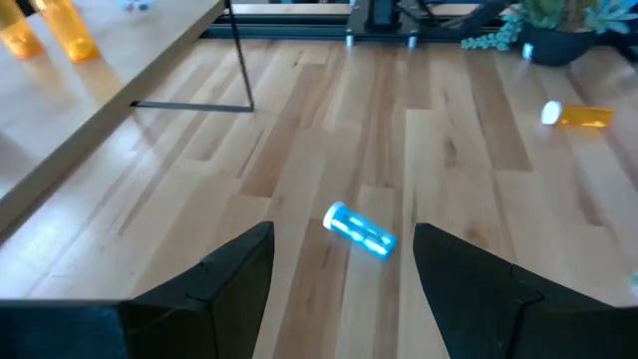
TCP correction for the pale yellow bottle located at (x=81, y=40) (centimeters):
left: 20, then up: 7
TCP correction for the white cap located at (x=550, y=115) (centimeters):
right: 26, then up: 0
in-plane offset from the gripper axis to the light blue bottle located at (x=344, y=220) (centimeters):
right: 1, then down: 8
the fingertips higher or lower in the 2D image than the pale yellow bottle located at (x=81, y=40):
lower
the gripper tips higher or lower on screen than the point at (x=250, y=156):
lower
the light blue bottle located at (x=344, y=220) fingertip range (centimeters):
18
